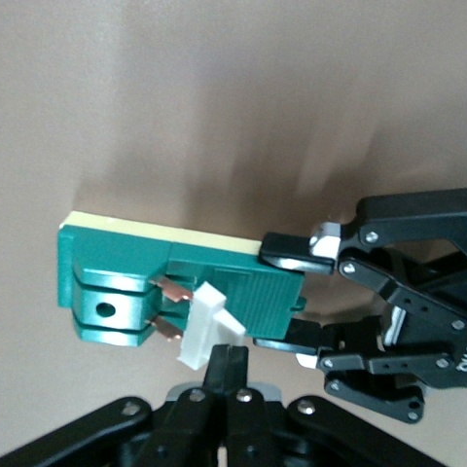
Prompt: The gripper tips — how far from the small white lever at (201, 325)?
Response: The gap is 26 millimetres.

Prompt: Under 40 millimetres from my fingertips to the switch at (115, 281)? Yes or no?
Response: No.

